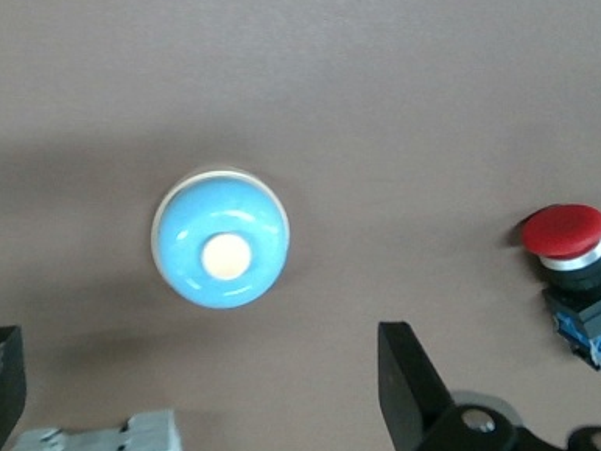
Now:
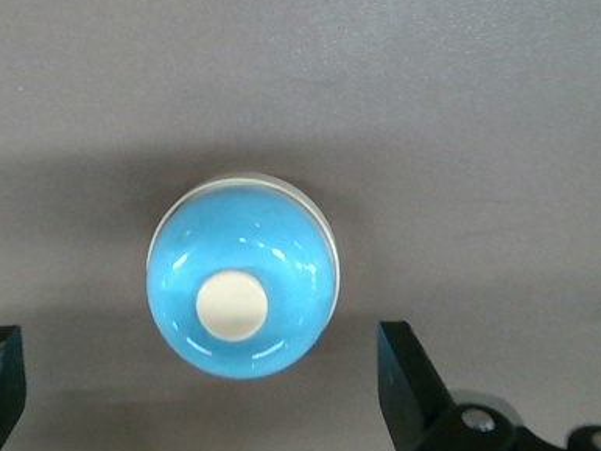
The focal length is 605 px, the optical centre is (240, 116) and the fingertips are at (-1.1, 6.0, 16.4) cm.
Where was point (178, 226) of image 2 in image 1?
[179, 207]
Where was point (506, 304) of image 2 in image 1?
[395, 247]
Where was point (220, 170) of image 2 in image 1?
[200, 165]
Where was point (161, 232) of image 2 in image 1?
[165, 211]
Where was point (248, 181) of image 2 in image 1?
[225, 173]
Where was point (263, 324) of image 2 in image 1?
[248, 267]
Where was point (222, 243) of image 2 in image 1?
[214, 217]
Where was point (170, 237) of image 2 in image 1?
[174, 214]
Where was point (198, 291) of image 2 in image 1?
[202, 249]
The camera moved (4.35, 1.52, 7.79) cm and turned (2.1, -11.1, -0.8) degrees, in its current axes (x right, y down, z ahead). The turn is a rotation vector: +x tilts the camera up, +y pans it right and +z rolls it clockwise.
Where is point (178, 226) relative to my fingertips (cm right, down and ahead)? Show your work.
Match in image 1: (179, 207)
Lens distortion: small
Without the rotation = (179, 207) rotated by (-2.1, 11.1, 0.8) degrees = (295, 230)
Shift in x = 295 − 178 = 117 px
Pixels from centre = 295 − 240 = 55 px
Depth = (focal length × move right − pixels from centre × move ahead) ÷ shift = (605 × 4.35 − 55 × 7.79) ÷ 117 = (2631.75 − 428.45) ÷ 117 = 2203.3 ÷ 117 = 18.8 cm
Right of the camera = (x − centre x) × depth ÷ focal length = (178 − 240) × 18.8 ÷ 605 = -1.9 cm
Down from the camera = (y − centre y) × depth ÷ focal length = (226 − 116) × 18.8 ÷ 605 = 3.4 cm
Offset = (right, down, depth) − fingertips = (-1.9, 3.4, 18.8) − (-1.1, 6.0, 16.4) = (-0.8, -2.6, 2.4) cm
Between the fingers? no
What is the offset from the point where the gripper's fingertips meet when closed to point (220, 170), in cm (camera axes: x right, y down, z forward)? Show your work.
Match in image 1: (200, 165)
Lens distortion: small
Without the rotation = (200, 165) rotated by (-2.1, 11.1, 0.8) degrees = (317, 188)
Shift in x = 317 − 220 = 97 px
Pixels from centre = 317 − 240 = 77 px
Depth = (focal length × move right − pixels from centre × move ahead) ÷ shift = (605 × 4.35 − 77 × 7.79) ÷ 97 = (2631.75 − 599.83) ÷ 97 = 2031.92 ÷ 97 = 20.9 cm
Right of the camera = (x − centre x) × depth ÷ focal length = (220 − 240) × 20.9 ÷ 605 = -0.7 cm
Down from the camera = (y − centre y) × depth ÷ focal length = (170 − 116) × 20.9 ÷ 605 = 1.9 cm
Offset = (right, down, depth) − fingertips = (-0.7, 1.9, 20.9) − (-1.1, 6.0, 16.4) = (0.4, -4.1, 4.5) cm
Between the fingers? no
